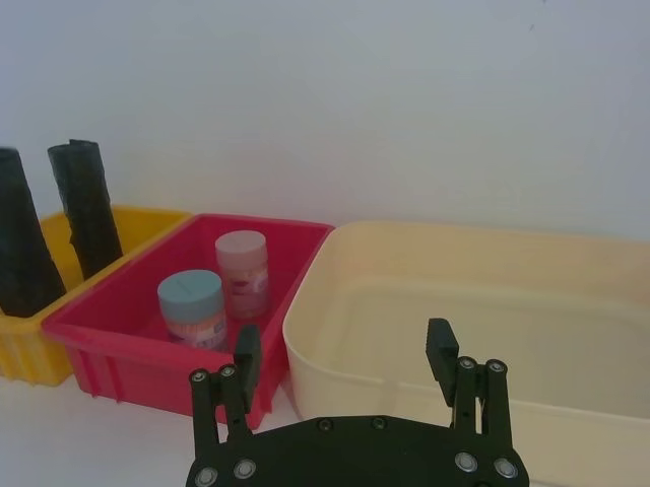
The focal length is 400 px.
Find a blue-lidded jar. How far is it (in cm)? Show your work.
Location: (190, 294)
Edge pixels: (163, 314), (223, 308)
Apparent span = sqrt((223 - 163)**2 + (314 - 308)**2) = 60 px
Actual span ~ 4.6 cm
Depth = focal length * actual span / apparent span = 400 * 4.6 / 60 = 30.7 cm
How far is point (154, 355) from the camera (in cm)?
26.8
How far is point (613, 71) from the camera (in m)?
0.382
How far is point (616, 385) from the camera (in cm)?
34.3
